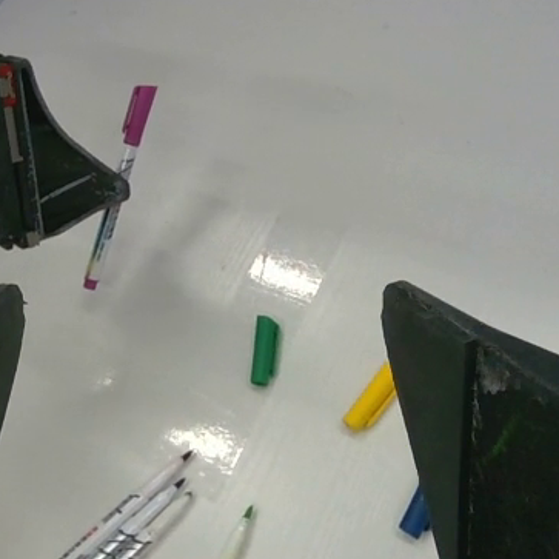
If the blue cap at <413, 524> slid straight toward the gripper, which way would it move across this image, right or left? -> left
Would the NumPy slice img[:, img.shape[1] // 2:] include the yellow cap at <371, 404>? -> yes
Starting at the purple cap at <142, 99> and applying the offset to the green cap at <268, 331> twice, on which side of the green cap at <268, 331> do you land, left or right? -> right
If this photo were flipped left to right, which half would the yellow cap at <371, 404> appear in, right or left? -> left
